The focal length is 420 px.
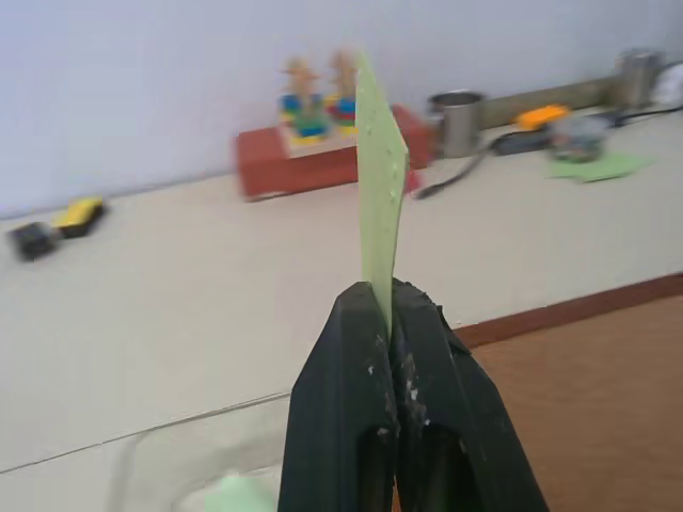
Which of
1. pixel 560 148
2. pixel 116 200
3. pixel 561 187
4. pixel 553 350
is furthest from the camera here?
pixel 116 200

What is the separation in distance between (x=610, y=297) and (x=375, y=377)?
11.59 inches

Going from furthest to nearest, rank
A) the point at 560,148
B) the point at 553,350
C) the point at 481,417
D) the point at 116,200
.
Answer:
1. the point at 116,200
2. the point at 560,148
3. the point at 553,350
4. the point at 481,417

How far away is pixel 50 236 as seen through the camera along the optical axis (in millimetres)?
475

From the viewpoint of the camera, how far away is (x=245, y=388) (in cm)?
27.9

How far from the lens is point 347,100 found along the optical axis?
494 mm

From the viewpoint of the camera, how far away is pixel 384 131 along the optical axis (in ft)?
0.27

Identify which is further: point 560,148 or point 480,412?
point 560,148

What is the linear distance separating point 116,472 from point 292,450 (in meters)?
0.24

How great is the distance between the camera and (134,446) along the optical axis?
0.25 metres

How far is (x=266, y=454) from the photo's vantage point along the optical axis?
24.2cm

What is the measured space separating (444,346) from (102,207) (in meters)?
0.58

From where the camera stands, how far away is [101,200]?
53.6cm

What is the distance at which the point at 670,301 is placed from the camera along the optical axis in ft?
0.94

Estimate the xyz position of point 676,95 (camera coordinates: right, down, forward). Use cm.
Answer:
(48.4, -23.5, 60.0)

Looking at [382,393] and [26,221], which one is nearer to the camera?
[382,393]

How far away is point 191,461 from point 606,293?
29.6cm

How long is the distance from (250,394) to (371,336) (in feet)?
0.74

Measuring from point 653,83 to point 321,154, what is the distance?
512 millimetres

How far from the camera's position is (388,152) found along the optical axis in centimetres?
8.1

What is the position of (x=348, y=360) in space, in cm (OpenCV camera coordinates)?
(0.1, 1.6, 6.6)

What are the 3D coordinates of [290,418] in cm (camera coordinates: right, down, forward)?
(-0.8, 2.4, 6.3)

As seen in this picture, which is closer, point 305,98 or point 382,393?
point 382,393
